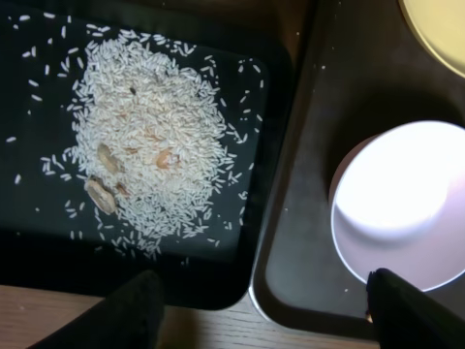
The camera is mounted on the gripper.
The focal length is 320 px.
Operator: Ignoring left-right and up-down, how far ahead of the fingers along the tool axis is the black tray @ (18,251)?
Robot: 0.113 m.
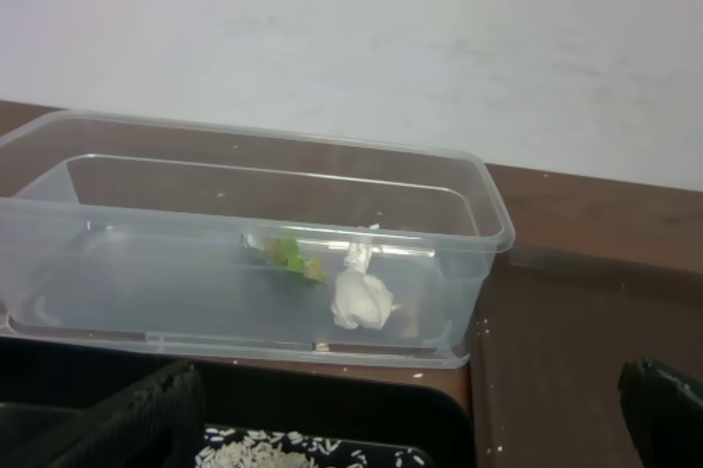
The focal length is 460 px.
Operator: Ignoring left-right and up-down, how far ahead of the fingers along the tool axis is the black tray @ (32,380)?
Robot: 0.108 m.
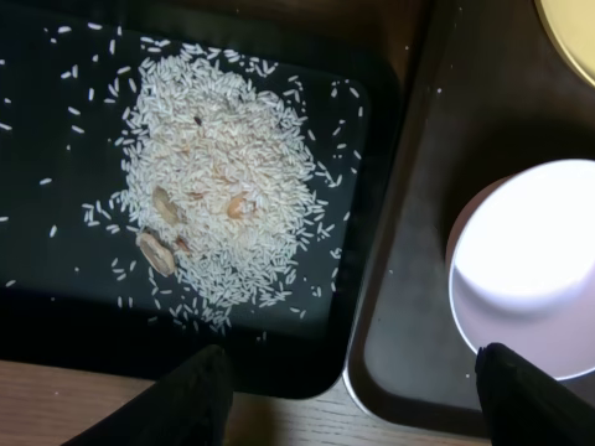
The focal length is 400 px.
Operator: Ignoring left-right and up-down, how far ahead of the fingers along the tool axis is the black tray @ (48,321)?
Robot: 0.115 m.
